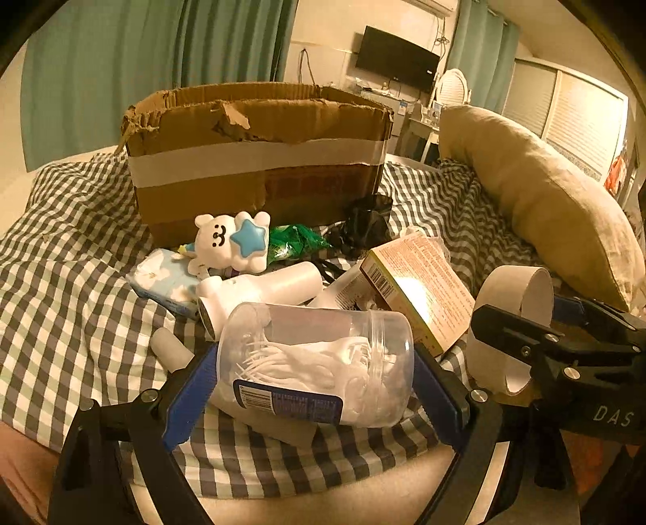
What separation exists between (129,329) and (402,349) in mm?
181

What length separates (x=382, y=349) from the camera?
9.9 cm

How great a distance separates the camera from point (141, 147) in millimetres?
139

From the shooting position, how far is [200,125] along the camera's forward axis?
148 mm

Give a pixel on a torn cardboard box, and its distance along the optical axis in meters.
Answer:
[258,158], 0.191 meters

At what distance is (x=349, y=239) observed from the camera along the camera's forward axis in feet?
0.853

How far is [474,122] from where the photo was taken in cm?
36.3

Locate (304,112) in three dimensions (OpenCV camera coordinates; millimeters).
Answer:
(-9, -132, 171)

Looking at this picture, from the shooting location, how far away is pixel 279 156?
0.198 m

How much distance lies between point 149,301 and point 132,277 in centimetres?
3.2

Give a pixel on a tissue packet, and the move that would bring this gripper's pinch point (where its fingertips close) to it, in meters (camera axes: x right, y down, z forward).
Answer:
[165, 283], offset (-0.121, -0.028, 0.045)

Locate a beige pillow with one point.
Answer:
(541, 194)

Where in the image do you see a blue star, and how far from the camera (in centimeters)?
(252, 238), 18.4 centimeters

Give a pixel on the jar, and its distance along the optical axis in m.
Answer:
(315, 364), 0.096 m

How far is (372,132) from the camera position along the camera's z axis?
0.214 meters

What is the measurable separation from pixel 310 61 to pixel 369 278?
2047 mm

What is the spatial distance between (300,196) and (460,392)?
0.732ft

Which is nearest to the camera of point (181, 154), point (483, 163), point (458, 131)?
point (181, 154)

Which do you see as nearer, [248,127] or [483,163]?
[248,127]

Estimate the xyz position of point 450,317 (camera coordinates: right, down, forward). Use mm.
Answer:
(109, 34, 178)

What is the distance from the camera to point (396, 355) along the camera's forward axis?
0.097 metres

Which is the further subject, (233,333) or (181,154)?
(181,154)

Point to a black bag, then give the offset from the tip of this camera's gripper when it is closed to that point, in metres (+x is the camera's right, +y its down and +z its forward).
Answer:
(367, 226), offset (0.054, -0.084, 0.116)
